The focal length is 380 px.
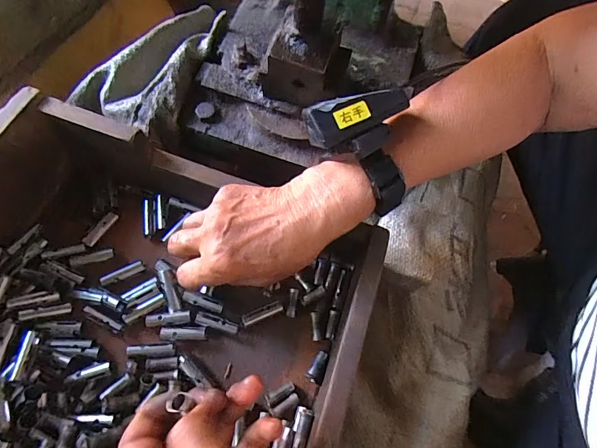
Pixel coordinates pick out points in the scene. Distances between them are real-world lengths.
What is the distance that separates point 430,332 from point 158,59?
386 mm

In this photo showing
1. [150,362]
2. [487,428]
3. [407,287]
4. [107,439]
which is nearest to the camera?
[107,439]

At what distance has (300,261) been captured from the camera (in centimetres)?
28.4

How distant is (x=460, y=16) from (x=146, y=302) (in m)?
1.08

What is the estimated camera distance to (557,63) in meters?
0.27

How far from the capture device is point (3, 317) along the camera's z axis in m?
0.30

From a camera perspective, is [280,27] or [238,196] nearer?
[238,196]

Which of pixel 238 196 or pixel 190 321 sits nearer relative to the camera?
pixel 238 196

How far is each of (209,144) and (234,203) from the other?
0.12 m

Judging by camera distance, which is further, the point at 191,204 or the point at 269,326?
the point at 191,204

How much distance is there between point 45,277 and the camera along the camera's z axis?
329mm

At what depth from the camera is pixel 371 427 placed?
0.32 m

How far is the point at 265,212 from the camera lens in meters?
0.28

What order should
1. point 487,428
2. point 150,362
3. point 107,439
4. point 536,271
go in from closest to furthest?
point 107,439
point 150,362
point 487,428
point 536,271

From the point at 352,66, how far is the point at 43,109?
11.47 inches

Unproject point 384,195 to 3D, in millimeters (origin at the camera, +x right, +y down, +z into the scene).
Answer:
(63, -21, 279)

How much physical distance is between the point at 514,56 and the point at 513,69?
0.043ft

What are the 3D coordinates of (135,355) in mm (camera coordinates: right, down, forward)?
(-134, 108, 313)

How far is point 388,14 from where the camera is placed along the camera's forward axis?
40.2cm

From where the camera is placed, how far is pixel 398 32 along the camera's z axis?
420 mm

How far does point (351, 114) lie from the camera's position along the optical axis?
0.852ft

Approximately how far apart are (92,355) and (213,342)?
0.10 metres

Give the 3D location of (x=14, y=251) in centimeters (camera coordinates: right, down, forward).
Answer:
(-24.6, 2.4, 33.0)
